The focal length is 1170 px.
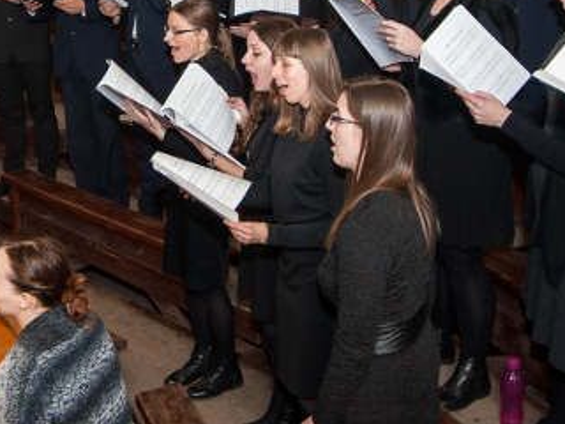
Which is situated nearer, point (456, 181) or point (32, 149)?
point (456, 181)

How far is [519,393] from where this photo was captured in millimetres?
3924

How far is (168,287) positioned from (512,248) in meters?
1.59

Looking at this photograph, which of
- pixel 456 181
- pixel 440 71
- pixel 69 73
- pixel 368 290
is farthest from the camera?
pixel 69 73

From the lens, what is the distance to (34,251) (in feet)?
8.85

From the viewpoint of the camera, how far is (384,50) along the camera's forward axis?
13.1 feet

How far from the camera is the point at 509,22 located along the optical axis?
12.0 feet

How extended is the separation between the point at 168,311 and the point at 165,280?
19cm

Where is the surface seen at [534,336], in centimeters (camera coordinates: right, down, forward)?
(70, 34, 333)

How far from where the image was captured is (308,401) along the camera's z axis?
343cm

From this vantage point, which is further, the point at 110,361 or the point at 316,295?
the point at 316,295

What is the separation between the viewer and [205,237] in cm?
417

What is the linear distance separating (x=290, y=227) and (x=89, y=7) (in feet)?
8.94

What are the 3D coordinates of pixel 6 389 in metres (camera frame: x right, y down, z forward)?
(-0.62, 0.39, 2.60)

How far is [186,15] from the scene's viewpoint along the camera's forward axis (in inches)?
159

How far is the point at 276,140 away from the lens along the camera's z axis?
137 inches

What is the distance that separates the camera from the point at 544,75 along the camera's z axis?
253cm

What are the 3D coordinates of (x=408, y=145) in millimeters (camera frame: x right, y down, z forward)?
(300, -159, 2794)

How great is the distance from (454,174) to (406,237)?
1199mm

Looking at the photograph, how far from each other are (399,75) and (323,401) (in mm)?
1874

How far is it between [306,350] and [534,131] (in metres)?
0.90

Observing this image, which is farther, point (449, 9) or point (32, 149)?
point (32, 149)

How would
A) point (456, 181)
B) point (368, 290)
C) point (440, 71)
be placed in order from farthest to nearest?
point (456, 181) → point (440, 71) → point (368, 290)
